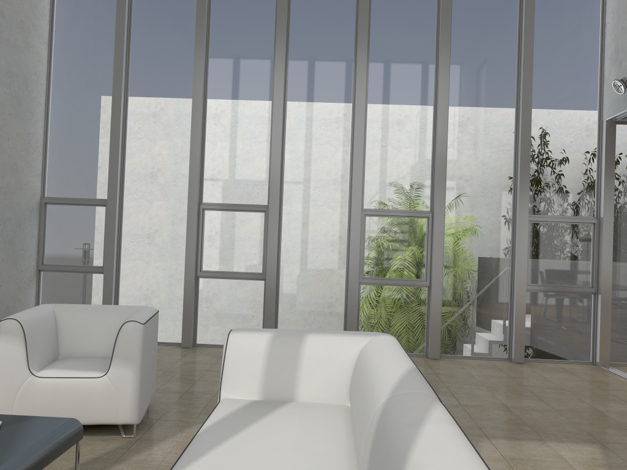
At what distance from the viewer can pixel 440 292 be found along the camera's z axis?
19.5 ft

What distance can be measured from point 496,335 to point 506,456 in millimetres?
3012

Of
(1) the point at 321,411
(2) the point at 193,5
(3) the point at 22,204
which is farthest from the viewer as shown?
(2) the point at 193,5

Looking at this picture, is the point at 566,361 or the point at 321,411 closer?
the point at 321,411

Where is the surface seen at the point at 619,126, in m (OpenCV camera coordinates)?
(3.40, -1.20, 6.04)

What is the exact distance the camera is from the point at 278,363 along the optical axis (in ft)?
9.40

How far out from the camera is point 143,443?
3.14 metres

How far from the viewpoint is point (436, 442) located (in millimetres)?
1330

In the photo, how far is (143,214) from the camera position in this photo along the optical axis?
620cm

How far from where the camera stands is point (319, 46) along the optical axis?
617 centimetres

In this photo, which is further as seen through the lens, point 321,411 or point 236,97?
point 236,97

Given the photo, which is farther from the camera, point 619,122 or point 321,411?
point 619,122

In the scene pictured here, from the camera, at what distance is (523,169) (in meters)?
5.95

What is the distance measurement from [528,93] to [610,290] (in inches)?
91.5

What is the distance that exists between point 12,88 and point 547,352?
20.8ft

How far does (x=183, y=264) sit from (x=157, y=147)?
54.0 inches

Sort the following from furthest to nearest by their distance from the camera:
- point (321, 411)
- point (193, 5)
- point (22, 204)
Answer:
1. point (193, 5)
2. point (22, 204)
3. point (321, 411)

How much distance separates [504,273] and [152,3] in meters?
5.06

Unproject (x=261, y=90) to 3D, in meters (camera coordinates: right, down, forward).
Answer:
(-0.59, -1.65, 6.19)

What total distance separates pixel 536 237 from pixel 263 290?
3.10 metres

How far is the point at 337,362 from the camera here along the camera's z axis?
2858mm

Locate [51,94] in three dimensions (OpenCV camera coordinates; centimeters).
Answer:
(-302, -162, 627)

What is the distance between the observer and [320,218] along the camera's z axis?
6.13 meters
